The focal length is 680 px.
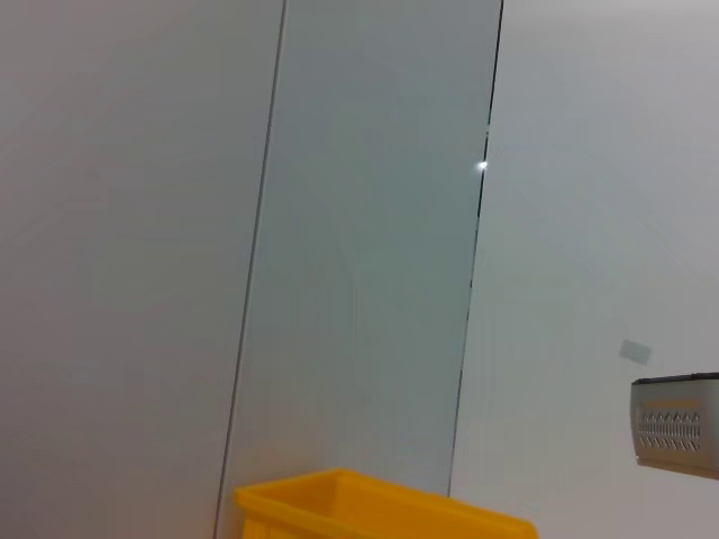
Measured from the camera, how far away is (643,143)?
0.793 meters

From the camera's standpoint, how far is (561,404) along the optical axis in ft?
2.640

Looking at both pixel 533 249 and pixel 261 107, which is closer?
pixel 261 107

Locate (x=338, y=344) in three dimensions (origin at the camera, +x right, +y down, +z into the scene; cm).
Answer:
(-1.2, 6.7, 64.1)

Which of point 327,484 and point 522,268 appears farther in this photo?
point 522,268

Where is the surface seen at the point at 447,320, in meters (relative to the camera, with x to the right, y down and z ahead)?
(0.116, 0.058, 0.830)

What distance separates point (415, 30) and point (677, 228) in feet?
1.185

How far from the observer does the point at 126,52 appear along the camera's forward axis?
0.429m

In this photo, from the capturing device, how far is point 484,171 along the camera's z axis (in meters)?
0.884

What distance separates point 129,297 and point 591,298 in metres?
0.553

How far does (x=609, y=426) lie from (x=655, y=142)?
0.327m

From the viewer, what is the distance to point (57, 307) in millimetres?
404

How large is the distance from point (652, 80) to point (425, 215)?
1.013 feet

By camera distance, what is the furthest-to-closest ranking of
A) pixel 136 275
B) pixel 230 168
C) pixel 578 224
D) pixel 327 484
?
pixel 578 224 → pixel 327 484 → pixel 230 168 → pixel 136 275

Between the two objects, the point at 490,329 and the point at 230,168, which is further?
the point at 490,329

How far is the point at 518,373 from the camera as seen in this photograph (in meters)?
0.834

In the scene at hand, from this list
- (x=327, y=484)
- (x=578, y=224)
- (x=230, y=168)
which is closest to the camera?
(x=230, y=168)

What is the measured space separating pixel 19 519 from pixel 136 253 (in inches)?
6.69

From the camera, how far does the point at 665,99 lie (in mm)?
786

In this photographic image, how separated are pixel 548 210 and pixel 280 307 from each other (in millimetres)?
416

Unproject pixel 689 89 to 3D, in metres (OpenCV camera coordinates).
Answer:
(0.378, -0.206, 0.775)

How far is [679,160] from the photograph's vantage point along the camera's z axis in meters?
0.771

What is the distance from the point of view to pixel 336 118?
617mm
